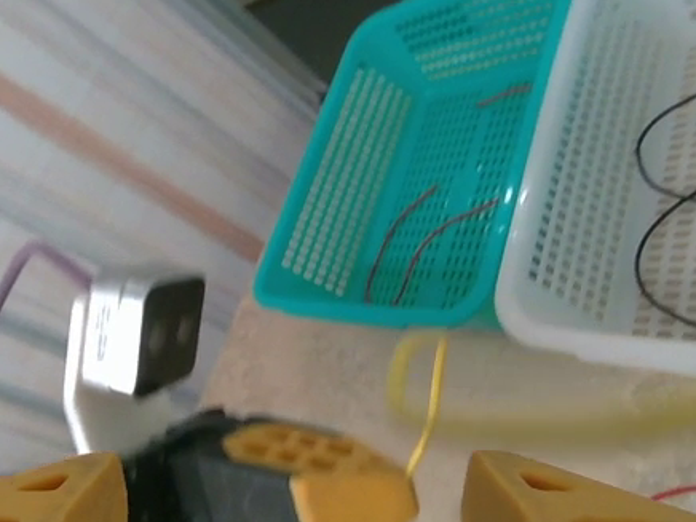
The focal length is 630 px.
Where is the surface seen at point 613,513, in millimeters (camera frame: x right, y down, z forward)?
(31, 29, 76)

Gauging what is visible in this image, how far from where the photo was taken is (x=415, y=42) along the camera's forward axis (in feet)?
2.264

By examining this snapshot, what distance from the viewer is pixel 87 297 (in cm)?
20.3

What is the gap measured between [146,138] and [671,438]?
0.641 metres

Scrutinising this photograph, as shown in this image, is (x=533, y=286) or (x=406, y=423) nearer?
(x=533, y=286)

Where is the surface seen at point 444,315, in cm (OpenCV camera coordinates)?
(6.6, 3.7, 44.1)

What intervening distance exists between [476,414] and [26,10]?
2.067ft

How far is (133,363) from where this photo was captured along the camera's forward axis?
199 mm

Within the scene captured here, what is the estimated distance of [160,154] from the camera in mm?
790

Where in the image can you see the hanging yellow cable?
(431, 401)

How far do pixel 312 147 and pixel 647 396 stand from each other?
38.2cm

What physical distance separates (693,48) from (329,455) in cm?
48.8

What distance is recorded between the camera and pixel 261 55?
866 millimetres

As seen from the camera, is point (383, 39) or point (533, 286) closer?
point (533, 286)

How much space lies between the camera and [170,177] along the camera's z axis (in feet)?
2.627

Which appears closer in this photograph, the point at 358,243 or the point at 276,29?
the point at 358,243

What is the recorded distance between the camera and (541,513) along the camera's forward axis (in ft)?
0.246

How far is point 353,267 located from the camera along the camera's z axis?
2.194 ft
